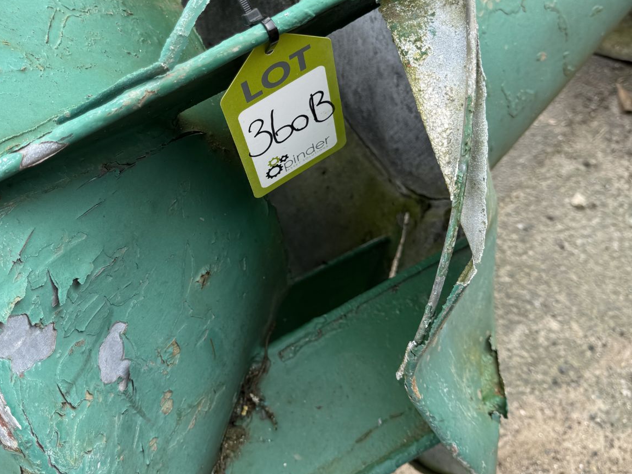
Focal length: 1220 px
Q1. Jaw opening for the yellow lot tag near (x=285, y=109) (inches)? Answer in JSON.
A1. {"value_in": 3.3}

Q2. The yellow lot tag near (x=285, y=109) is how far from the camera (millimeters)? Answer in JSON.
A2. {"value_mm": 846}

